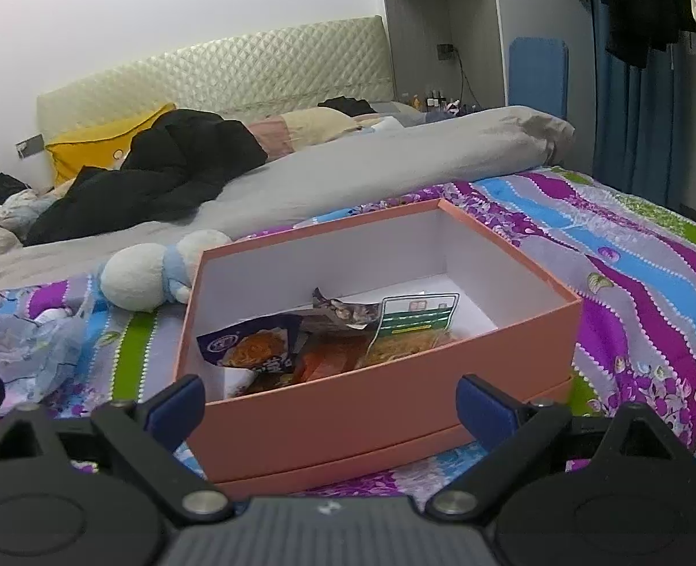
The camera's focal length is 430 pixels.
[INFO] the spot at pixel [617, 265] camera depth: 0.558 metres
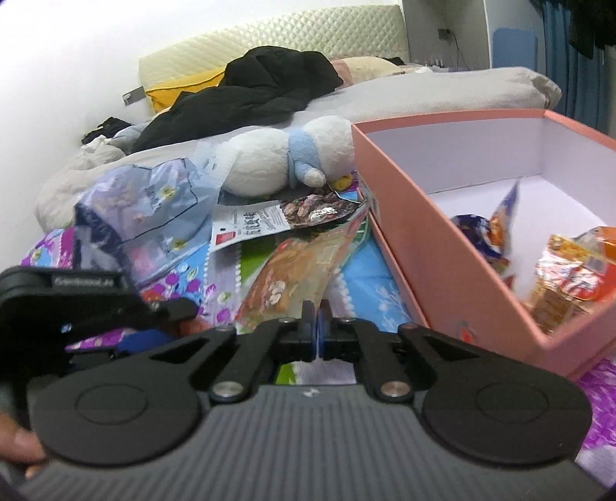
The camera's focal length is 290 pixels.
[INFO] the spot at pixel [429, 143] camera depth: 0.331 metres
